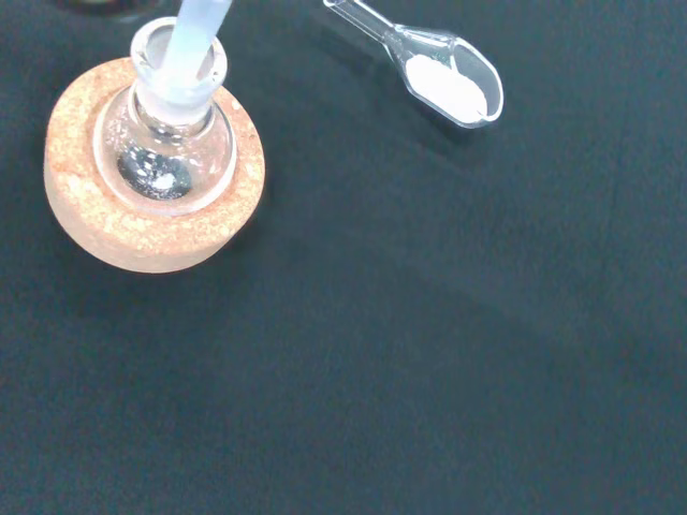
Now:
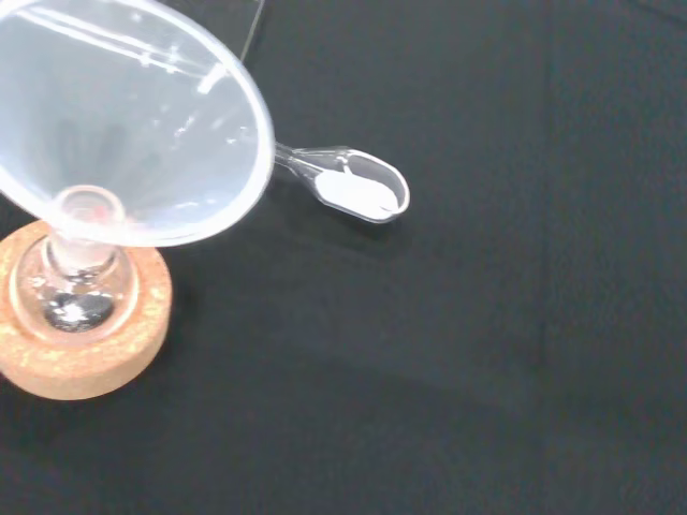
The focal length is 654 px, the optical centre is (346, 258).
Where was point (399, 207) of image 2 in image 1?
[490, 114]
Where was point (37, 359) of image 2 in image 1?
[122, 227]
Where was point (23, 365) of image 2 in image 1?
[106, 231]
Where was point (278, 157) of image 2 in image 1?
[374, 29]
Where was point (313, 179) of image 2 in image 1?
[405, 63]
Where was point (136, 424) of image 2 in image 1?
[207, 308]
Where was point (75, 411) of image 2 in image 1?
[143, 285]
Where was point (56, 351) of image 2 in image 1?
[143, 220]
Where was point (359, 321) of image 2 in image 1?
[433, 232]
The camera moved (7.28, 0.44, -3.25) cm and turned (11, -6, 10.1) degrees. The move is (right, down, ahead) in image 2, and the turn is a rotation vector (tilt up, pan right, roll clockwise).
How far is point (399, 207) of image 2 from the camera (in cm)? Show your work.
Match in image 1: (490, 114)
Lens distortion: small
Without the rotation = (490, 114) rotated by (-11, 6, -10.1) degrees = (542, 210)
Shift in x = 542 − 399 = 143 px
Pixels from centre = 542 − 346 = 196 px
Depth = (focal length × move right − pixels from centre × move ahead) / shift = (654 × 7.28 − 196 × (-3.25)) / 143 = (4761.12 − (-637)) / 143 = 5398.12 / 143 = 37.7 cm
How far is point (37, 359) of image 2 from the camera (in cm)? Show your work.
Match in image 1: (122, 227)
Lens distortion: small
Without the rotation = (122, 227) rotated by (-11, 6, -10.1) degrees = (202, 385)
Shift in x = 202 − 37 = 165 px
Pixels from centre = 202 − 346 = -144 px
Depth = (focal length × move right − pixels from centre × move ahead) / shift = (654 × 7.28 − (-144) × (-3.25)) / 165 = (4761.12 − 468) / 165 = 4293.12 / 165 = 26.0 cm
